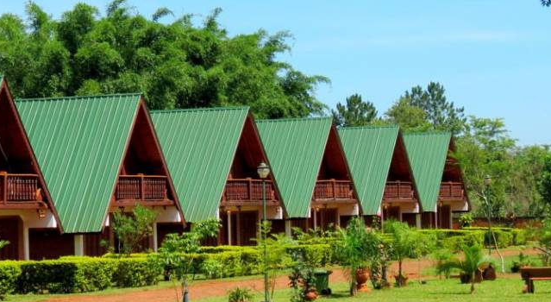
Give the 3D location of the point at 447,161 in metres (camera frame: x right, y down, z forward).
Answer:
(9.12, 0.57, 63.83)

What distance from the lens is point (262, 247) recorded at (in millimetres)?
24843

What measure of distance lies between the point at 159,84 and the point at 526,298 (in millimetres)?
39026

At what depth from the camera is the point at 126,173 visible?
37896 mm

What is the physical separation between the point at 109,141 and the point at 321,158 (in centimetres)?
1332

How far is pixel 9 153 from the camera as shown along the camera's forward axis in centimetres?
3271

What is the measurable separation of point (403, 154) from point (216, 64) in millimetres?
15709

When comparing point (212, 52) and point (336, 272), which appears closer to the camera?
point (336, 272)

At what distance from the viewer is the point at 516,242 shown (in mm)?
59501

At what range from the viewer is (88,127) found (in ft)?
123

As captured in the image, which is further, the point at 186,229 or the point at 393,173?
the point at 393,173

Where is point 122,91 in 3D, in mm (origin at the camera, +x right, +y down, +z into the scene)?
(-7620, -2992, 60009)

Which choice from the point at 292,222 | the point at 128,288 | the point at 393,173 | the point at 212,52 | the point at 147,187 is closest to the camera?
the point at 128,288

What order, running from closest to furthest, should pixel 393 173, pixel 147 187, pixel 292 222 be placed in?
pixel 147 187
pixel 292 222
pixel 393 173

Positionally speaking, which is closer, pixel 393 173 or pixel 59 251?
pixel 59 251

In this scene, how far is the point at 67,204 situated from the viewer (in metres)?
34.9

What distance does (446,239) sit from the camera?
42.9 meters

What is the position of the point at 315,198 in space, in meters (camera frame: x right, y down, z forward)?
(1.59, 1.88, 48.14)

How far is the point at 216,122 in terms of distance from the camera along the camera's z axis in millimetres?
43170

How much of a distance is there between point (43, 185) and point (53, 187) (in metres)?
3.01

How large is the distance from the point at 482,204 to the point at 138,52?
26.1 m

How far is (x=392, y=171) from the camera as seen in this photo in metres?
58.3

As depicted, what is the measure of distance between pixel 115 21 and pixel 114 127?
103 ft
